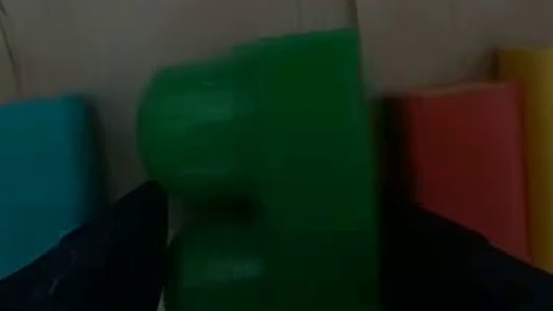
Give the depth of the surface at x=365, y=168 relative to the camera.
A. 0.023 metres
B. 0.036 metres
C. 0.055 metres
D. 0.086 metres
D. 0.086 metres
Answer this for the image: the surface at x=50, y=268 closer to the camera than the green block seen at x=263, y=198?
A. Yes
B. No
A. Yes
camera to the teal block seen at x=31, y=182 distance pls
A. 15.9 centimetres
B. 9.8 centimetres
B. 9.8 centimetres
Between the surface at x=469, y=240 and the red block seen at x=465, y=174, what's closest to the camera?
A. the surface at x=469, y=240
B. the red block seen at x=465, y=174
A. the surface at x=469, y=240
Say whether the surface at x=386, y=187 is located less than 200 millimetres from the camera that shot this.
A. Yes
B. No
A. Yes
